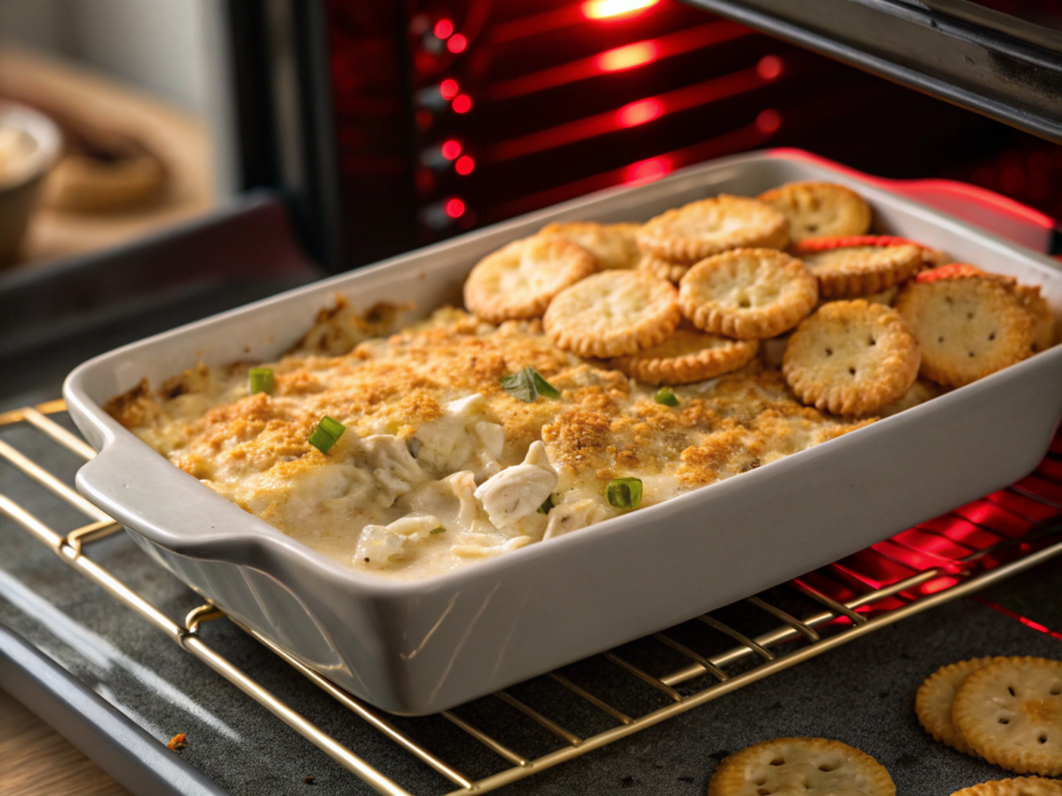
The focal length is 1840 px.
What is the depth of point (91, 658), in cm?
64.6
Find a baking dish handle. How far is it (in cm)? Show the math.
Location: (162, 500)
Endpoints: (87, 461), (261, 540)
Apparent size = √((261 − 87)² + (540 − 461)²) = 191 px
Physical size ≈ 6.0 cm
Depth = focal length × physical size ÷ apparent size = 1840 × 6.0 ÷ 191 = 57.8 cm
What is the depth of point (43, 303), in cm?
85.1
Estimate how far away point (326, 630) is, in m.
0.555
